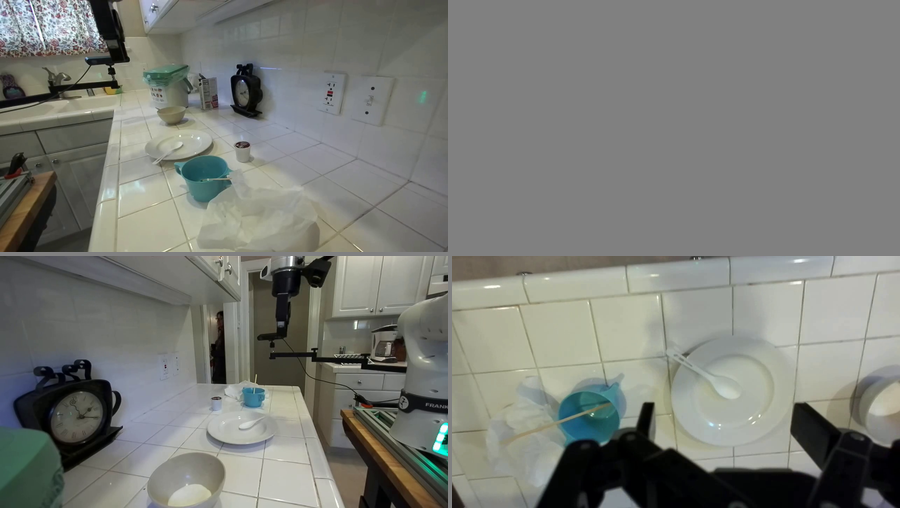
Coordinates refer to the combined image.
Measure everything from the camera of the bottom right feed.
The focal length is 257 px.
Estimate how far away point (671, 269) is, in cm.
38.3
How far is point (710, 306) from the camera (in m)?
0.40
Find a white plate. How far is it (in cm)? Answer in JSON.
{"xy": [782, 385], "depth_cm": 44.2}
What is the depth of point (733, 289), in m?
0.40
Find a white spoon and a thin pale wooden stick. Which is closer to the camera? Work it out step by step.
White spoon: at (727, 386), depth ~ 43.9 cm
Thin pale wooden stick: at (557, 423), depth ~ 39.7 cm
Compare the depths: 39.7 < 43.9
Closer: thin pale wooden stick
